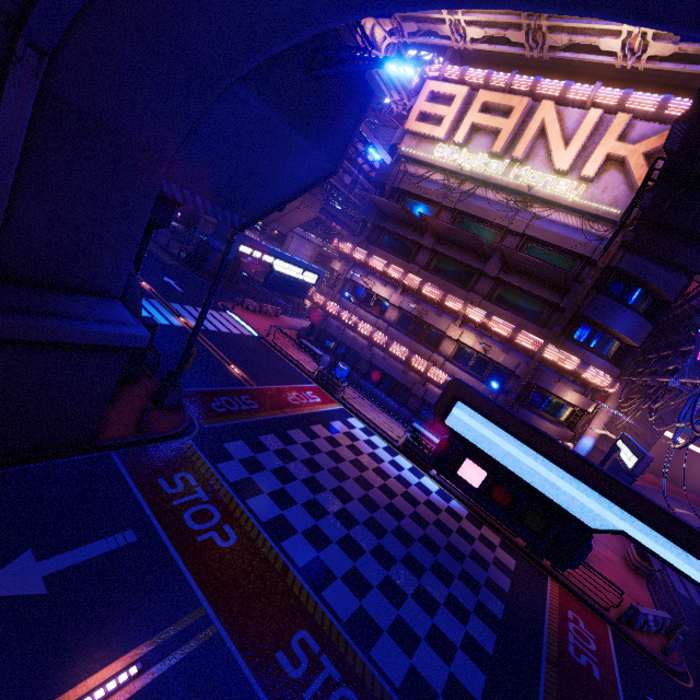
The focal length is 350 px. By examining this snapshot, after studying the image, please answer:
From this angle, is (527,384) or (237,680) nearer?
(237,680)

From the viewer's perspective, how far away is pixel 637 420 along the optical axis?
116ft

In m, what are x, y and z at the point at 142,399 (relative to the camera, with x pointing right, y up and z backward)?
(-7.92, -1.90, -13.38)

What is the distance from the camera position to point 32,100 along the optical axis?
6176 mm

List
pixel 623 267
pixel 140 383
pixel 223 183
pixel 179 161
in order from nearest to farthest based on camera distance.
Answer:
pixel 179 161
pixel 223 183
pixel 140 383
pixel 623 267

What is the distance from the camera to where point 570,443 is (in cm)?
2220

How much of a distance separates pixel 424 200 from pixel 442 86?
7046mm

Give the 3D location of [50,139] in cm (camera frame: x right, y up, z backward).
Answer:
(-582, 410, -681)

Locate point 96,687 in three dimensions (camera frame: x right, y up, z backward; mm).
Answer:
(-4406, -5871, -6090)

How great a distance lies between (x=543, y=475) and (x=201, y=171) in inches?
475

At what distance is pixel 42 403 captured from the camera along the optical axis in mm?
8781

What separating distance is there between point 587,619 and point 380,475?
10.4m

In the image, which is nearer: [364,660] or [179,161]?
[364,660]

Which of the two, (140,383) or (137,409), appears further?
(140,383)

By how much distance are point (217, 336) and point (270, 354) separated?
3842 millimetres

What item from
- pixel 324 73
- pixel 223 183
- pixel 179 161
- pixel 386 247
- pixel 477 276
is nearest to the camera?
pixel 324 73

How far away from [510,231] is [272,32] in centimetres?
1998

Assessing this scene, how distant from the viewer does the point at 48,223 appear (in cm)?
743

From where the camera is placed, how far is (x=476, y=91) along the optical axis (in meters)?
22.9

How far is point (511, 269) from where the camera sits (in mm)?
21922

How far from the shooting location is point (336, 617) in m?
9.41

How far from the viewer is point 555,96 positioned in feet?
69.0

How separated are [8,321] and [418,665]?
42.0 feet
